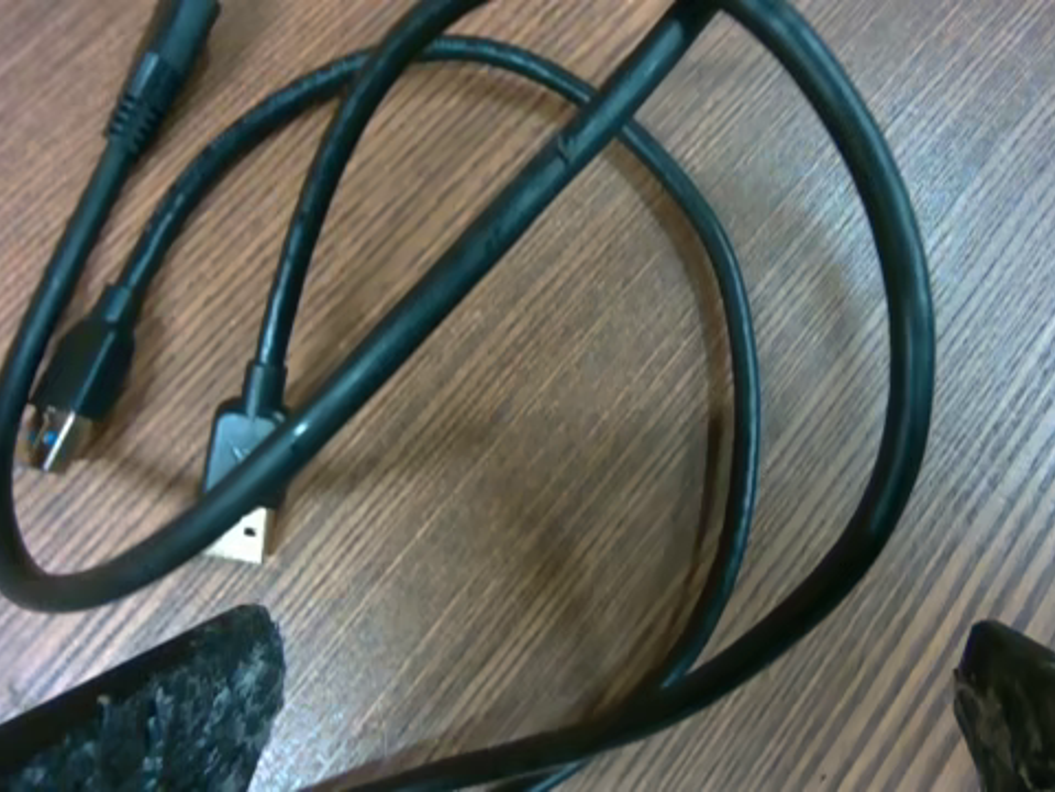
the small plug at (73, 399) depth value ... 140 millimetres
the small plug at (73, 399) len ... 39 millimetres
